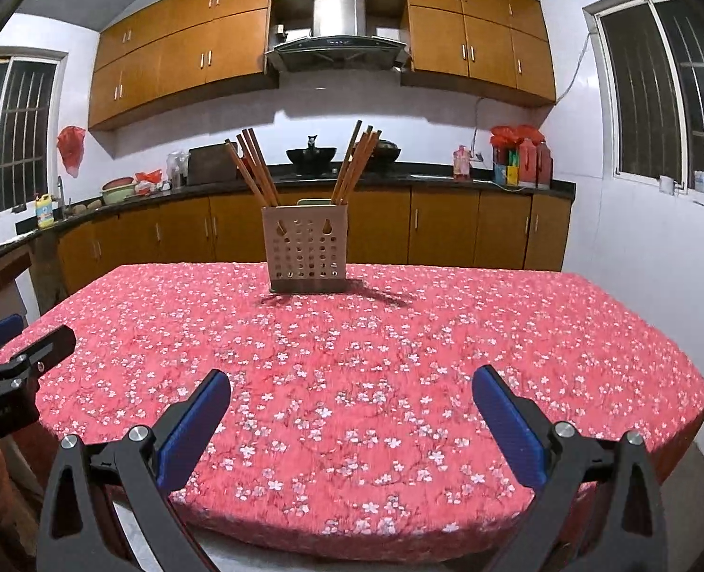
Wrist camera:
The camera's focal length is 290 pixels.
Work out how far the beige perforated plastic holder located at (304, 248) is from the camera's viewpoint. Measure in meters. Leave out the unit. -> 0.448
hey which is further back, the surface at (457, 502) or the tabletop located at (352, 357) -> tabletop located at (352, 357)
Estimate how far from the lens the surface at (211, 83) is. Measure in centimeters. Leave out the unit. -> 138.9
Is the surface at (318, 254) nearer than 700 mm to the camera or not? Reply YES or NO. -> YES.
